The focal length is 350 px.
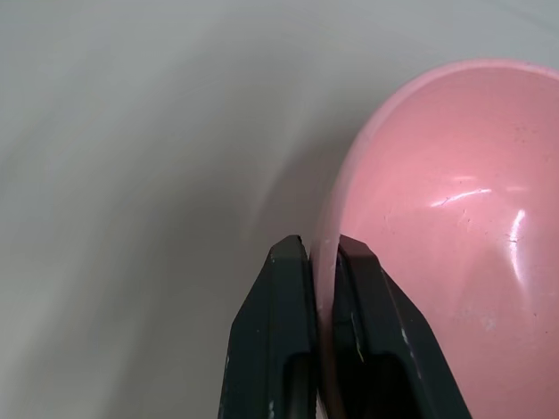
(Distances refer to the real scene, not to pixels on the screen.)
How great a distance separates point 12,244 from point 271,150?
0.099m

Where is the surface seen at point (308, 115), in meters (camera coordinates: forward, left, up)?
(0.161, -0.013, 0.043)

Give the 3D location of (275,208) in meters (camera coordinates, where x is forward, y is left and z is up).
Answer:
(0.140, 0.002, 0.001)

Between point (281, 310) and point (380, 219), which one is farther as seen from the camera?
point (380, 219)

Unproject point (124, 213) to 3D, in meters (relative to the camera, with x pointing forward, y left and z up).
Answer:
(0.126, 0.056, -0.001)

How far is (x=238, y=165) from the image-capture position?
5.69 inches

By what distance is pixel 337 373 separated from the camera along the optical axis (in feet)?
0.213

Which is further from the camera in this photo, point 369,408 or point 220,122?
point 220,122

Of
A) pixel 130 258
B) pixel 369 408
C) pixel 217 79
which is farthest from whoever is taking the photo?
pixel 217 79

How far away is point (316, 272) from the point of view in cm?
7.1

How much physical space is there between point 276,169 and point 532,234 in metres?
0.104

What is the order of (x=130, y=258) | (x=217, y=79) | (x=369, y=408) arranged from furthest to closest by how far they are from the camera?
(x=217, y=79), (x=130, y=258), (x=369, y=408)

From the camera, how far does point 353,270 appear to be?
2.74 inches

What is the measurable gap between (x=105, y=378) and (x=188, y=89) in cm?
11.5

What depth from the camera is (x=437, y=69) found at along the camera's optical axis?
0.277 feet

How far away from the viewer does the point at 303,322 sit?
6.1 centimetres

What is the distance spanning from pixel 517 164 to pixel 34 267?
175 millimetres

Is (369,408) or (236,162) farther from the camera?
(236,162)

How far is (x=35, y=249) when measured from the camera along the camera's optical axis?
115 mm

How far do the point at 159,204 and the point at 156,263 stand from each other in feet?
0.075

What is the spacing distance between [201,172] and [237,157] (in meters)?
0.016

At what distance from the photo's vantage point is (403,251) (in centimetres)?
12.6

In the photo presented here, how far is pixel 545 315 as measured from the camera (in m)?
0.132
